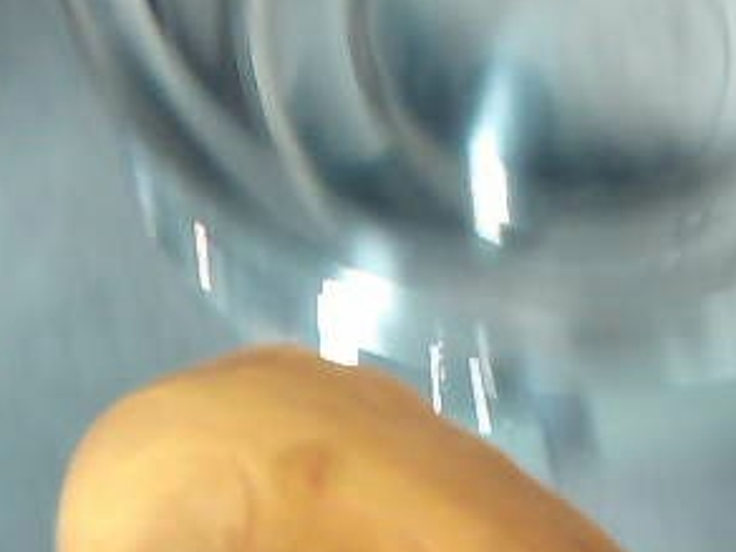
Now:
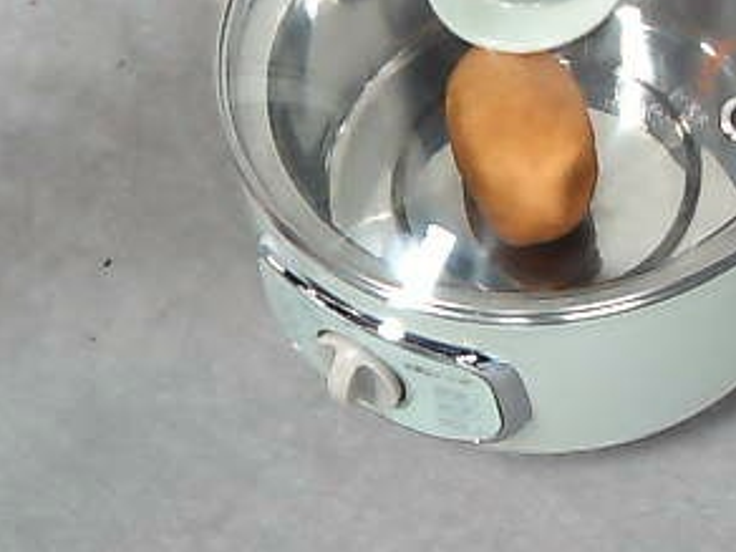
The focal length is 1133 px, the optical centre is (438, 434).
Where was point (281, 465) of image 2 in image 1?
hidden
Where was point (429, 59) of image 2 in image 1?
out of view
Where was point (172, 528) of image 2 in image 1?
hidden
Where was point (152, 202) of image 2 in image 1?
out of view
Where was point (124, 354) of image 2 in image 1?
out of view
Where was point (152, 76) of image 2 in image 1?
out of view
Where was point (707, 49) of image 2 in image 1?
out of view
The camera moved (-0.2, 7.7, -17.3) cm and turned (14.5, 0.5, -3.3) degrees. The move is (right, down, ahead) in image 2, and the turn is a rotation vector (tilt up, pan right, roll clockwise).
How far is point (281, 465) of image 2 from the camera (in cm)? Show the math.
Same point in image 1: hidden, so can't triangulate
Depth ≈ 51.5 cm
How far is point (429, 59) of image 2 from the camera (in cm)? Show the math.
Same point in image 1: out of view, so can't triangulate
Depth ≈ 52.1 cm
